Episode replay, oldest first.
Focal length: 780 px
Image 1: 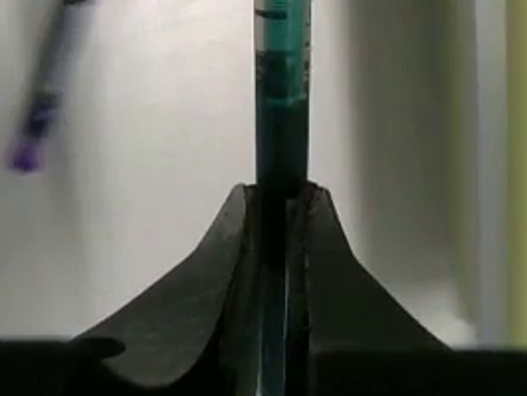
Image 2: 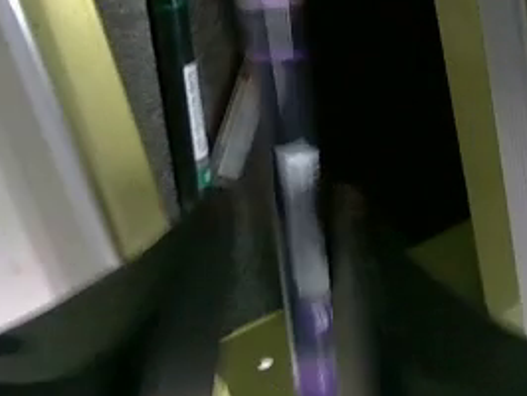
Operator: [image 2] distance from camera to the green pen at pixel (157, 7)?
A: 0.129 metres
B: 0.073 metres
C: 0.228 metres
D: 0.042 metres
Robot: C
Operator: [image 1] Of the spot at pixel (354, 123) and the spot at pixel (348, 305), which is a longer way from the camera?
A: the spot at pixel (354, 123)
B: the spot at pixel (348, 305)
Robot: A
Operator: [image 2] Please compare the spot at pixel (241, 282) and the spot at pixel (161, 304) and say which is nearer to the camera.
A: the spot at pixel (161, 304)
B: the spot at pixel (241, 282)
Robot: A
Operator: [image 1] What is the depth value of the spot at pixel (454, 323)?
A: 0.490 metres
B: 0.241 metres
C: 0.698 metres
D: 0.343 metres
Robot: D
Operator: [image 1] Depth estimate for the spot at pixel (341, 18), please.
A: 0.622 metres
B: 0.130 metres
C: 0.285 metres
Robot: C
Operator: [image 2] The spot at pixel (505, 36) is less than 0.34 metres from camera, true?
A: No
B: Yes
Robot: B
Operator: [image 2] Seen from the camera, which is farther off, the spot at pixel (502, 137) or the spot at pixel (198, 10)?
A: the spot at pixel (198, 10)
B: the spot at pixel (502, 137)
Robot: A
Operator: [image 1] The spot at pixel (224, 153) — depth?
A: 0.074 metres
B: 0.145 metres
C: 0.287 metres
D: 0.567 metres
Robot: C
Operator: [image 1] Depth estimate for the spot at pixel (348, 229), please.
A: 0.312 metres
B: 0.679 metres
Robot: A
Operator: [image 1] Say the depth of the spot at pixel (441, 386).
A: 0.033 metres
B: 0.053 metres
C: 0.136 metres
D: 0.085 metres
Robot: A
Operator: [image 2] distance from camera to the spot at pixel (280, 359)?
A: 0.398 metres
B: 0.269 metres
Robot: B
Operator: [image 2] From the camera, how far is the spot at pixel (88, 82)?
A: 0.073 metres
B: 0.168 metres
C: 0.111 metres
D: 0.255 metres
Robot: B
